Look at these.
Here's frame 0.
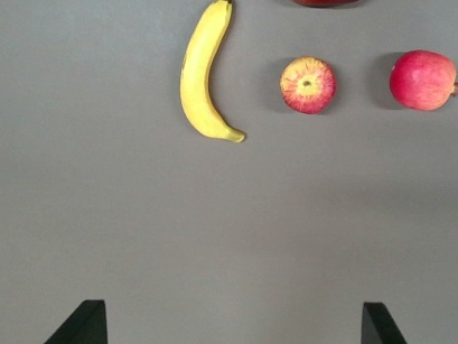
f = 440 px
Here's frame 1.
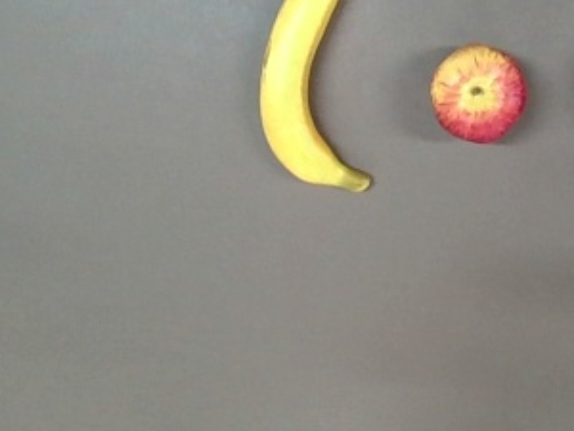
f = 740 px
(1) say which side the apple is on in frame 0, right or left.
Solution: right
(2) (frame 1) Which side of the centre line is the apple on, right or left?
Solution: right
